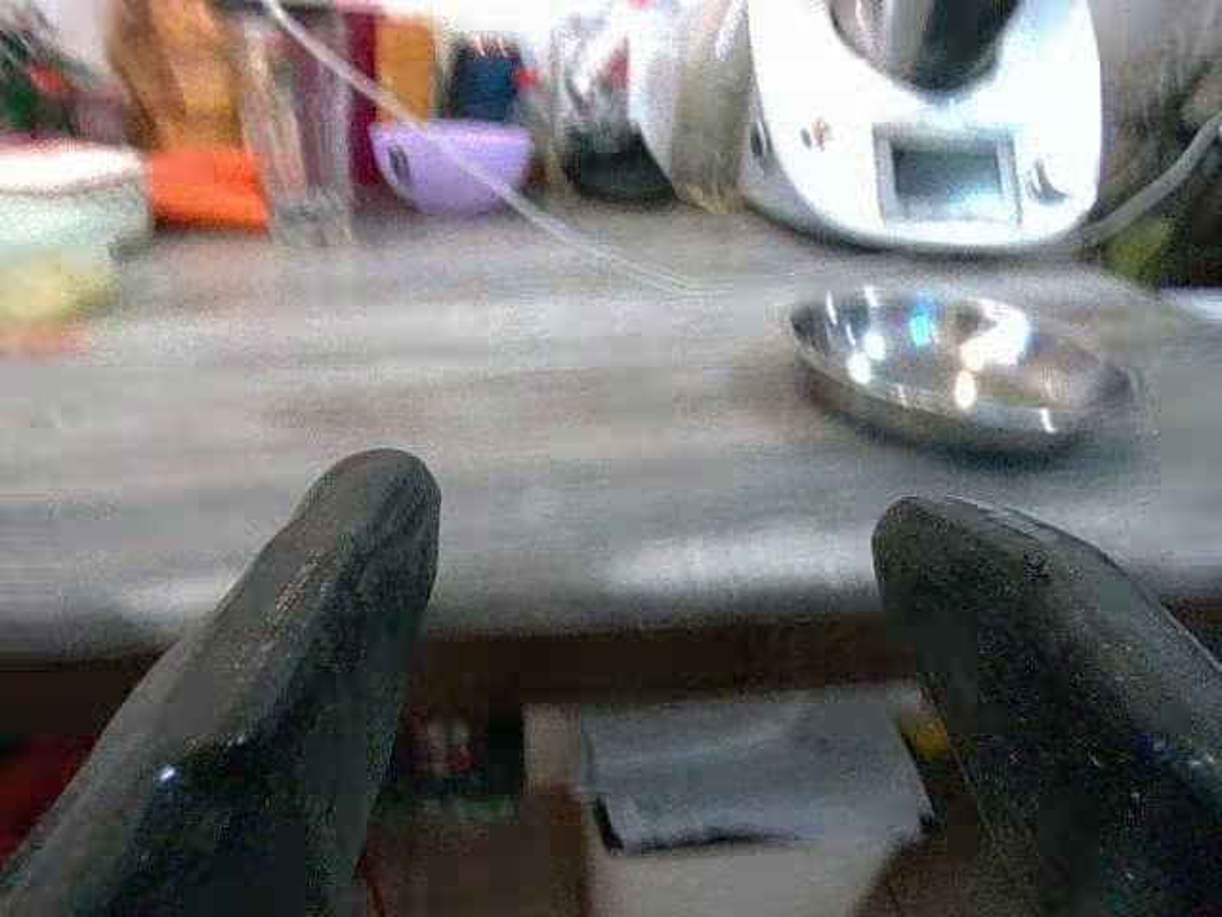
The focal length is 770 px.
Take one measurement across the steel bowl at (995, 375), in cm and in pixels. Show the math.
True size: about 14.8 cm
Edges: (800, 356), (1135, 389)
Apparent size = sqrt((1135 - 800)^2 + (389 - 356)^2) = 337 px
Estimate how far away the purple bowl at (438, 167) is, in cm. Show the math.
True size: about 12.4 cm
Edges: (379, 167), (526, 167)
Apparent size = 526 - 379 = 147 px
Depth = focal length * true size / apparent size = 770 * 12.4 / 147 = 65.0 cm
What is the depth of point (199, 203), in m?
0.57
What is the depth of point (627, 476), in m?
0.30
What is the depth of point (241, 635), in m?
0.06
